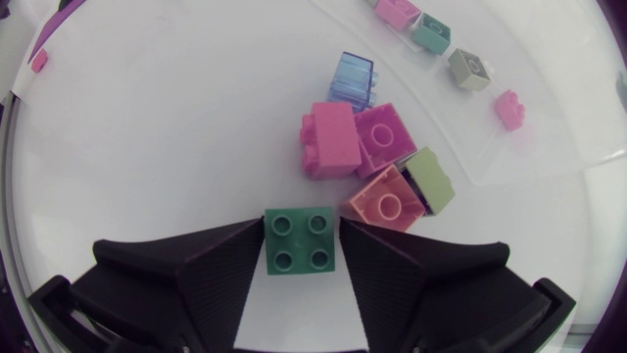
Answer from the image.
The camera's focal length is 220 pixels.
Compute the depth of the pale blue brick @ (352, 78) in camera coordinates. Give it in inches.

4.4 inches

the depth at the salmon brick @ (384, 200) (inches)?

4.2 inches

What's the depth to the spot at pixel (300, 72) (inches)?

5.7 inches

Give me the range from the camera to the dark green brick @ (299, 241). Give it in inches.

3.8 inches

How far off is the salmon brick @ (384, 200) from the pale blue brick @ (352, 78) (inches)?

2.6 inches

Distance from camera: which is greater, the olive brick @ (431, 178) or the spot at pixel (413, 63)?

The spot at pixel (413, 63)

